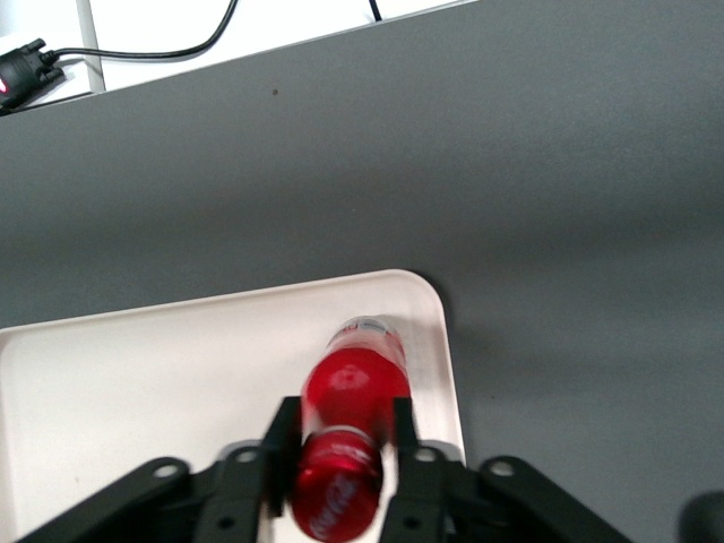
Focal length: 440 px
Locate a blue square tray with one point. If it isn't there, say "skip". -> skip
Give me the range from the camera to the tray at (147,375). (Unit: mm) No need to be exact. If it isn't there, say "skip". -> 334
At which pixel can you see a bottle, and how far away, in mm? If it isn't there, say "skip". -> (355,390), 152 mm
